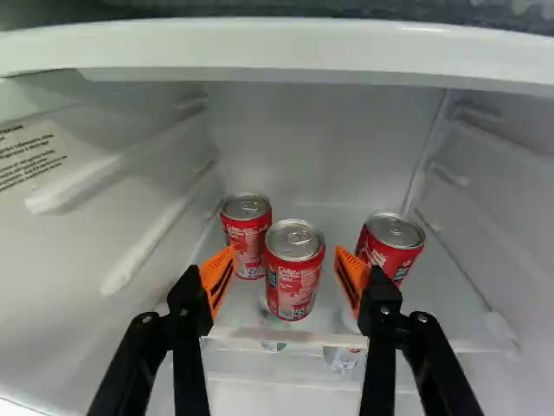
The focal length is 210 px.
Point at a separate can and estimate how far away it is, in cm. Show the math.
Location: (295, 246)
Edges: (267, 269), (320, 269)
Span in the image = 320 - 267 = 53 px
Real span ≈ 4.8 cm
Depth = focal length · real span / span in the image = 210 · 4.8 / 53 = 19.0 cm
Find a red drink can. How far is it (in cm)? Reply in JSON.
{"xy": [391, 240], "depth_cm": 19.2}
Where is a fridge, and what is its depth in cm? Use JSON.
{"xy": [149, 110], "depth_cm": 20.7}
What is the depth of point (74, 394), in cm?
14.4
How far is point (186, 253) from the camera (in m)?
0.292
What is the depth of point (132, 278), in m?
0.198
